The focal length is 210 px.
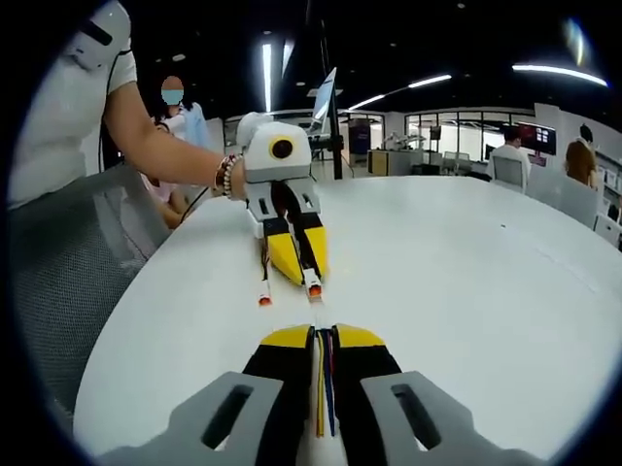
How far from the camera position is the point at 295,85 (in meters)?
4.070

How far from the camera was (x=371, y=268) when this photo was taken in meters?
0.195

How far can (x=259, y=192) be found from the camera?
0.686ft

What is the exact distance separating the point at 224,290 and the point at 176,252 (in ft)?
0.478

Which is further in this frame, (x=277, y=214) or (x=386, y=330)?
(x=277, y=214)

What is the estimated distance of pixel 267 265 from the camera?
21.3cm

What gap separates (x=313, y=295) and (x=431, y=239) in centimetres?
17.8

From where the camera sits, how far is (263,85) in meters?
3.787

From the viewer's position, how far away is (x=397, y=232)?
26.8cm

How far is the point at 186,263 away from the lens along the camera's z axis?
22.4cm

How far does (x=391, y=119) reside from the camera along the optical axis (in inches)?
208.53

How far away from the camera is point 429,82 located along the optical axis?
3.131 meters

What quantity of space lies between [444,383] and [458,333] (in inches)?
1.72

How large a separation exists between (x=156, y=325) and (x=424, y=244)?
11.80 inches

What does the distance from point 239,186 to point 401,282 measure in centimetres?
22.3

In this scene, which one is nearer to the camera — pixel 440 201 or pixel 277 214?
pixel 277 214

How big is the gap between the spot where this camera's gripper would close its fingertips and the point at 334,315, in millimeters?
17

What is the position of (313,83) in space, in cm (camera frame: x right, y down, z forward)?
(-11.6, -377.9, 404.1)

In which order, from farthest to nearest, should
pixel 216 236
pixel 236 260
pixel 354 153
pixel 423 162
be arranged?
1. pixel 354 153
2. pixel 423 162
3. pixel 216 236
4. pixel 236 260

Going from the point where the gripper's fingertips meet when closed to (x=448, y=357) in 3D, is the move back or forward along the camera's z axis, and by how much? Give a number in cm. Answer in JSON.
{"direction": "back", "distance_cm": 3.4}

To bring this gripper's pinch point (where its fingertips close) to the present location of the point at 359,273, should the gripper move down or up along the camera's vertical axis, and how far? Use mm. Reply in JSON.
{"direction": "up", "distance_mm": 21}

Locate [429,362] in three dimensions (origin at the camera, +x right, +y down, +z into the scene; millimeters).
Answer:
(68, 77, 95)

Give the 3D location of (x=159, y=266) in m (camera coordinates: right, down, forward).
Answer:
(-0.215, 0.040, 0.217)

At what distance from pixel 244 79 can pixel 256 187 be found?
15.745 ft

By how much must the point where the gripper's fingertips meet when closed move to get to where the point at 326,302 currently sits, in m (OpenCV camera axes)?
(-0.005, -0.003, 0.030)

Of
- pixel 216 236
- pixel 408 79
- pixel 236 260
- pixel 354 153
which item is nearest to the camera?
pixel 236 260
